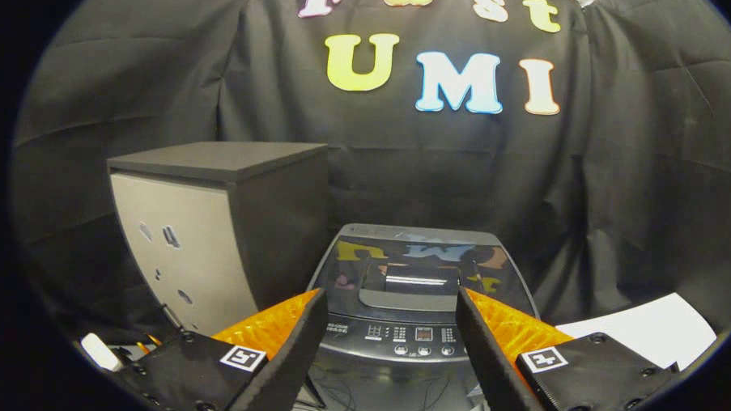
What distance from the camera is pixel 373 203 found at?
1100 mm

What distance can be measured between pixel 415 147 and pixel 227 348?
1033mm

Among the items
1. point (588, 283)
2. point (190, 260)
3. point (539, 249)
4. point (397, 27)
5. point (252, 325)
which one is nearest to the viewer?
point (252, 325)

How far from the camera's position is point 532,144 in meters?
0.913

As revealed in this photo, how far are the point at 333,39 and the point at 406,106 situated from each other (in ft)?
1.613

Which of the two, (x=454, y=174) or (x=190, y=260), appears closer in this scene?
(x=190, y=260)

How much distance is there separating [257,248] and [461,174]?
895 millimetres

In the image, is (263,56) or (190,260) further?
(263,56)

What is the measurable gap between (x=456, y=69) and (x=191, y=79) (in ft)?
3.698

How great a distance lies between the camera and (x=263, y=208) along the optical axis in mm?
331

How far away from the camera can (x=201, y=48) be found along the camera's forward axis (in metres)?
0.790

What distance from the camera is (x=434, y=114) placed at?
0.974 meters

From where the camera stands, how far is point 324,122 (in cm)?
103.6

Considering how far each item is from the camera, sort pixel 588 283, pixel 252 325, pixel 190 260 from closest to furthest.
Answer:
1. pixel 252 325
2. pixel 190 260
3. pixel 588 283

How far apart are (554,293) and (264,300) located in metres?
1.236

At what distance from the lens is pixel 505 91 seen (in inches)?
34.84

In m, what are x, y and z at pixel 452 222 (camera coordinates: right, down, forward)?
(0.362, 0.087, 1.074)

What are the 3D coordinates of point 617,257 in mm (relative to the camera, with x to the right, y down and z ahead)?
(942, 257, 648)

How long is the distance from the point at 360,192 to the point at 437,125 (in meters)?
0.442

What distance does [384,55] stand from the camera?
94.4 centimetres

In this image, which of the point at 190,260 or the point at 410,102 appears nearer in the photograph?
the point at 190,260

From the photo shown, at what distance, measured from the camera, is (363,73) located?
980 mm

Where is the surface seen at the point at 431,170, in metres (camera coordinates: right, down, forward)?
(0.262, -0.162, 1.034)
